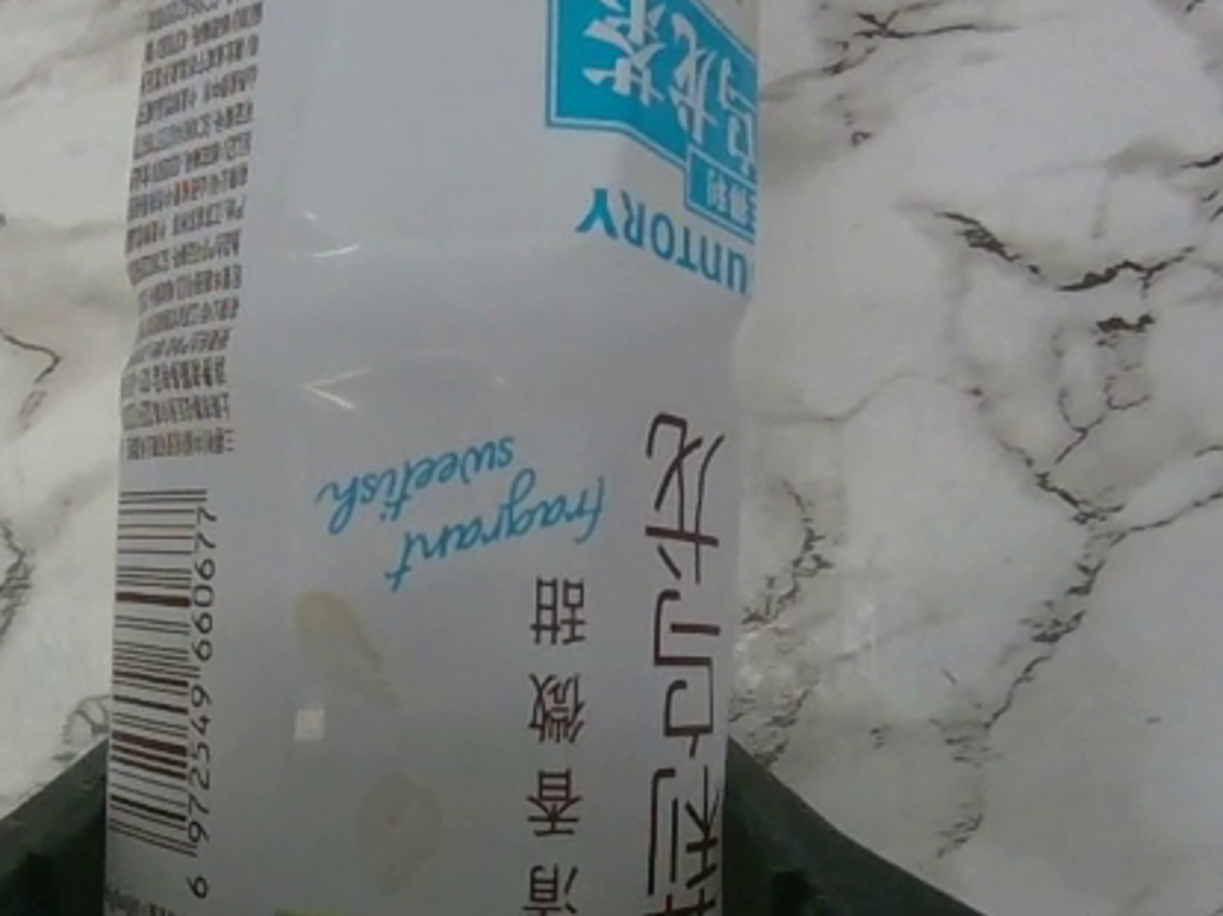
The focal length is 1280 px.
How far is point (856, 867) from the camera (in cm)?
10.1
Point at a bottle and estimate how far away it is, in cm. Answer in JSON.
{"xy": [440, 237], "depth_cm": 9.7}
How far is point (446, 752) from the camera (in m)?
0.096
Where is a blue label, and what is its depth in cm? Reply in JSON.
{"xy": [649, 63], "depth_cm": 10.0}
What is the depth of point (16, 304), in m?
0.169
